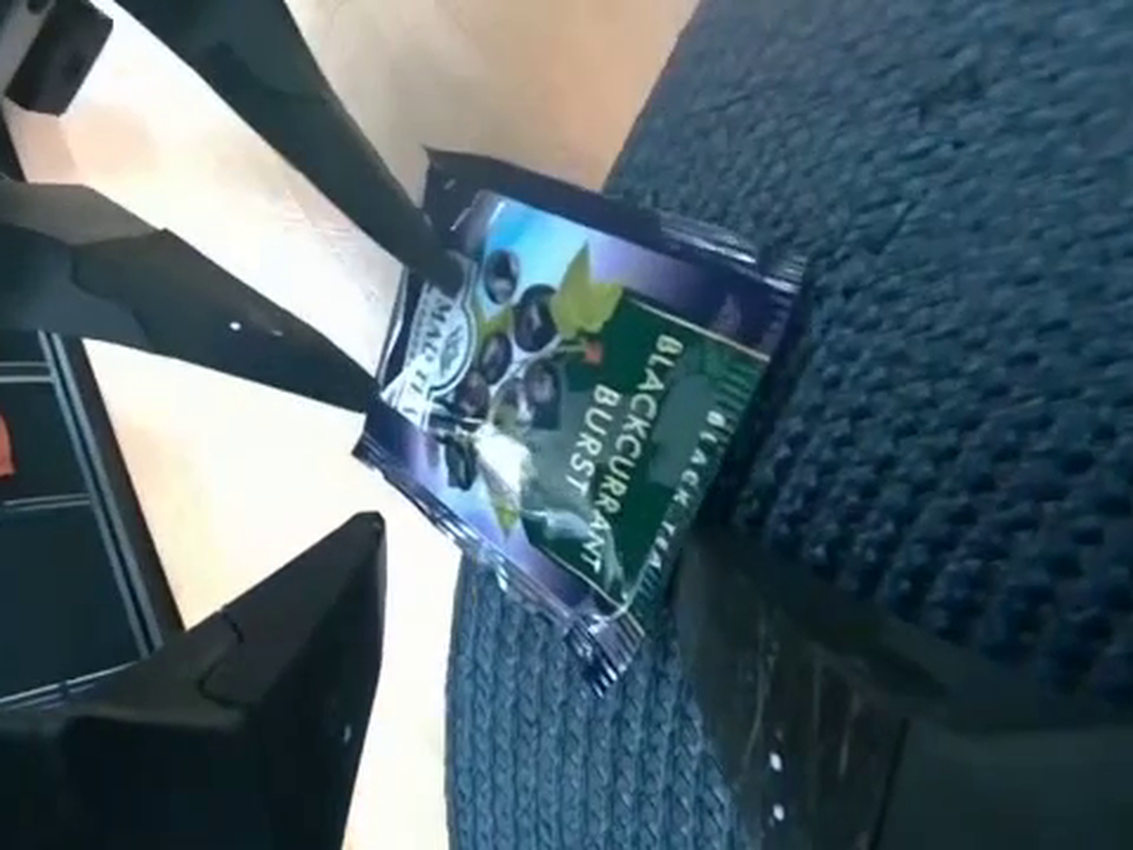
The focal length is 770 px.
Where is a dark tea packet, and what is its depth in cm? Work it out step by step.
Position in the image: (574, 374)
Edges: (473, 561), (630, 207)
Size in pixels = √((630 - 473)² + (561 - 207)²) = 387 px
Real size ≈ 6.0 cm
Depth = focal length · real size / size in pixels = 770 · 6.0 / 387 = 11.9 cm
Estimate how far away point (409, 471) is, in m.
0.134
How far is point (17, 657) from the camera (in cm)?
192.3
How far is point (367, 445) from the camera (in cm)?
14.2
